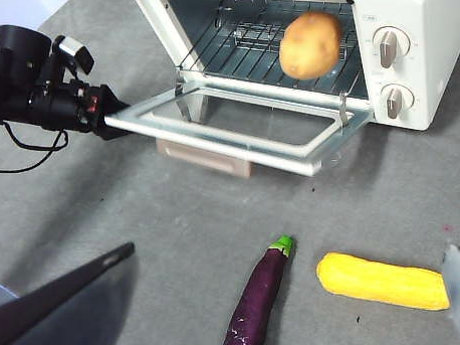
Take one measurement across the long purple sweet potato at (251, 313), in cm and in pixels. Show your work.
True size ≈ 3.4 cm
Edge pixels: (235, 309), (269, 319)
Size in pixels = √((269 - 235)² + (319 - 309)²) = 35 px
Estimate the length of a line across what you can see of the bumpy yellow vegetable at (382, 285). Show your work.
True size ≈ 3.6 cm
Edge pixels: (380, 302), (387, 263)
Size in pixels = √((387 - 380)² + (302 - 263)²) = 40 px
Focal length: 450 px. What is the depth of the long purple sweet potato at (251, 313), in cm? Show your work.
Depth = focal length × true size / size in pixels = 450 × 3.4 / 35 = 43.7 cm
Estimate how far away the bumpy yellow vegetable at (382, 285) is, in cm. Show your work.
Depth = focal length × true size / size in pixels = 450 × 3.6 / 40 = 40.5 cm
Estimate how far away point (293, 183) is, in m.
0.558
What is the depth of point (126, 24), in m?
0.890
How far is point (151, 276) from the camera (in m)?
0.529
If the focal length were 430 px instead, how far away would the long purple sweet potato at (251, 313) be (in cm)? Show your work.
Depth = focal length × true size / size in pixels = 430 × 3.4 / 35 = 41.8 cm
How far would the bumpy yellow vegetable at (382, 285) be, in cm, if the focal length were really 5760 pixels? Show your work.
Depth = focal length × true size / size in pixels = 5760 × 3.6 / 40 = 518.4 cm
